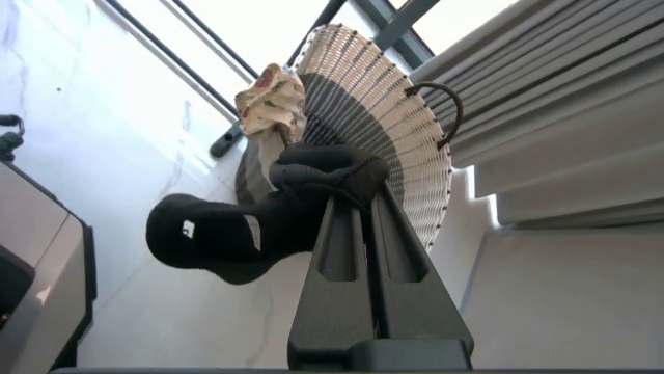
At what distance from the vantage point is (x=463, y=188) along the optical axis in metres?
1.393

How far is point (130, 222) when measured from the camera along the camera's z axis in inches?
31.25

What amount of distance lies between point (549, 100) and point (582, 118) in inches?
4.03

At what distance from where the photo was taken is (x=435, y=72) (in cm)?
117.5

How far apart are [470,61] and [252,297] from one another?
0.968 metres

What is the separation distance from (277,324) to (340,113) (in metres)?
0.597

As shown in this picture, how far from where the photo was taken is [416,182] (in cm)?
78.5

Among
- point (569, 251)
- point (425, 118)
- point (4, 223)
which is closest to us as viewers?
point (4, 223)

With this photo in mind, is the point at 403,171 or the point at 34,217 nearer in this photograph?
the point at 34,217

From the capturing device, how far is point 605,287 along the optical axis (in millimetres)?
991

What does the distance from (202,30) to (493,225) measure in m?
1.339

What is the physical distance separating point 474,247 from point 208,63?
3.943ft

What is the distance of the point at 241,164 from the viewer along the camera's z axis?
0.927 m

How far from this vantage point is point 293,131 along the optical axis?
0.550m

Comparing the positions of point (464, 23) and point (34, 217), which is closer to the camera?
point (34, 217)

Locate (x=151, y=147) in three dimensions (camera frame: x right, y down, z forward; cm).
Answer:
(-46.1, -10.5, 85.6)

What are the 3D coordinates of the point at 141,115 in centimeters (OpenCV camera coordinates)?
(-48.9, -18.5, 85.7)

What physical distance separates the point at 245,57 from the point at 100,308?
2.564 ft

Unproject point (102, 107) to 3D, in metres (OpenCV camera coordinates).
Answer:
(-0.564, -0.197, 0.813)

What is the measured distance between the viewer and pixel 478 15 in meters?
1.106

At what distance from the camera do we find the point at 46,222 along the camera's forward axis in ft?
1.698

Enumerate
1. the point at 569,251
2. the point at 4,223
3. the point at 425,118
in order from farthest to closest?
the point at 569,251 > the point at 425,118 > the point at 4,223
